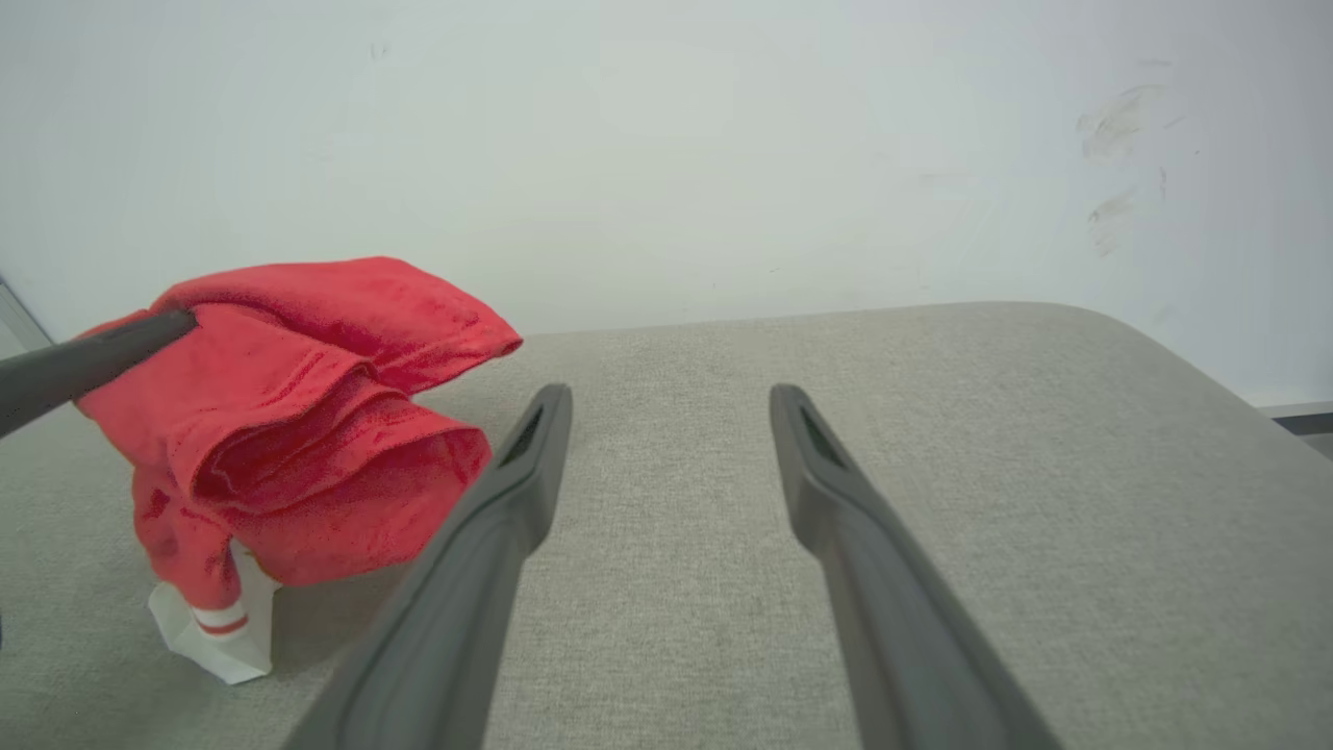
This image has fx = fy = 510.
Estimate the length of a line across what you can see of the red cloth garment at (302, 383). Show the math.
Physical span ≈ 13.5 cm
Opposite edges: (271, 265), (353, 574)
Apparent span = √((353 − 271)² + (574 − 265)²) = 320 px
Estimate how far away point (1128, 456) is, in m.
0.260
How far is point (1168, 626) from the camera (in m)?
0.187
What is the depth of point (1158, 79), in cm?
46.8
